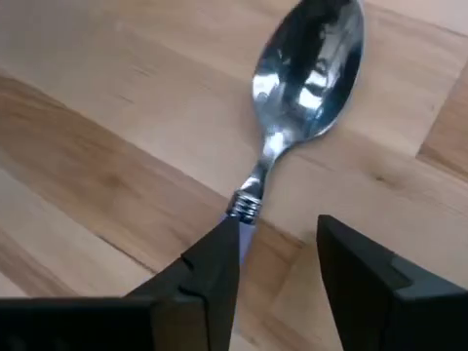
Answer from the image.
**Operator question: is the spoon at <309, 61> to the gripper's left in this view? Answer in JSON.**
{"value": false}

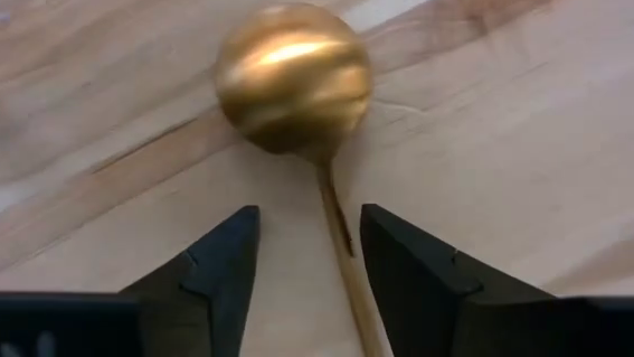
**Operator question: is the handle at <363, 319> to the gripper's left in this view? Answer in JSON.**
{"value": false}

